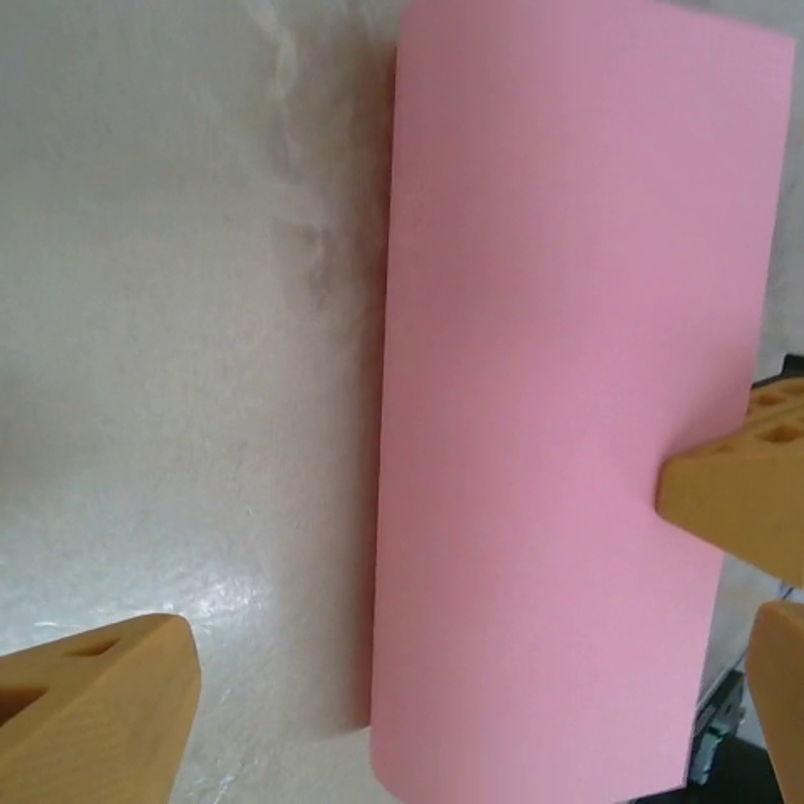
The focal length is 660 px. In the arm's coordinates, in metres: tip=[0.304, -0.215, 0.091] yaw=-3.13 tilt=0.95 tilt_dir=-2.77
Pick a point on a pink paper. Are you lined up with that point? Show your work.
Pink paper: at (588, 151)
Going straight down, the gripper lands at: (187, 522)
Error right in the picture ≈ 0.056 m
Error up in the picture ≈ 0.077 m
Picture right, in the arm's axes = (cos(yaw), sin(yaw)) = (cos(-3.13), sin(-3.13)) = (-1.000, -0.012)
Picture up, in the arm's axes = (-sin(yaw), cos(yaw)) = (0.012, -1.000)
Move = error right × picture right + error up × picture up = 0.056 × (-1.000, -0.012) + 0.077 × (0.012, -1.000) = (-0.055, -0.078) m
New position = tip + move = (0.304, -0.215) + (-0.055, -0.078) = (0.249, -0.293) m
Distance to move = √((-0.055)² + (-0.078)²) = 0.095 m
Lined up (within 0.02 m)? 0.095 ≥ 0.02, so no
